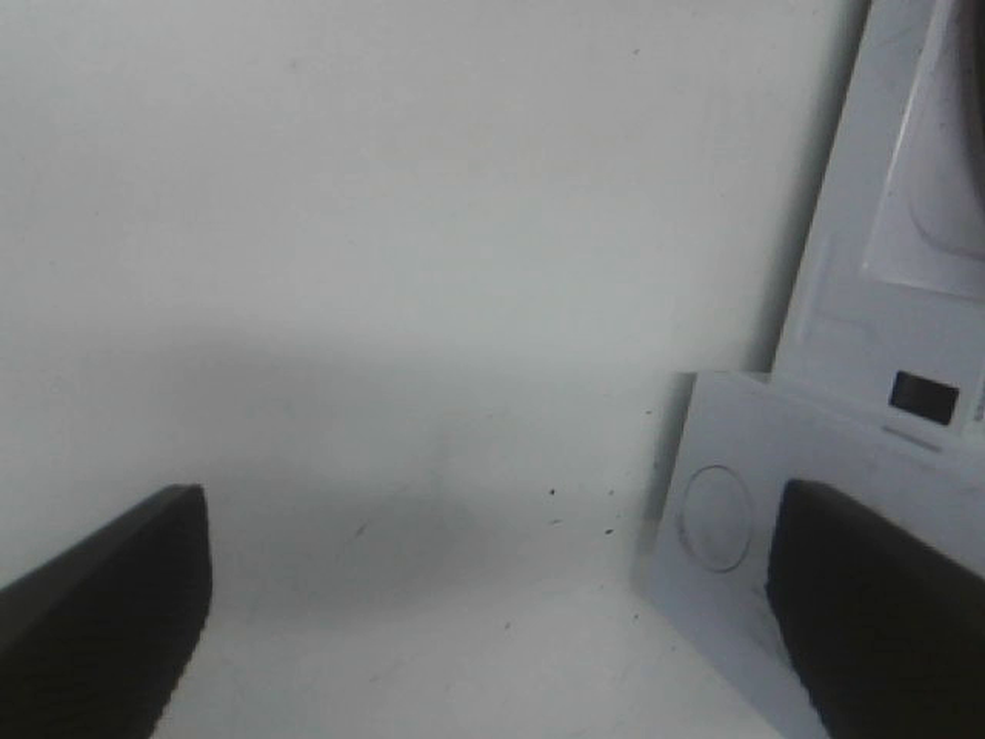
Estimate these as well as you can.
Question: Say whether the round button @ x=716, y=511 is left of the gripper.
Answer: No.

